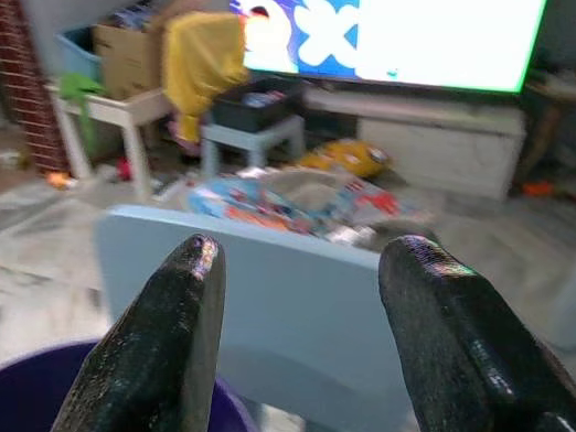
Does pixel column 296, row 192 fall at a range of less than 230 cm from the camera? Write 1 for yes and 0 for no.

1

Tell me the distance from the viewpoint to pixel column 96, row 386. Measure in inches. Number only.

2.2

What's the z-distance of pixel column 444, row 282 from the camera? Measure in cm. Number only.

7.6

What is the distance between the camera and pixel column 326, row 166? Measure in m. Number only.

1.374

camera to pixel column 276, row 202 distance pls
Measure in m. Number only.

1.085

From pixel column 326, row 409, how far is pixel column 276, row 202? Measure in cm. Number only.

70.4

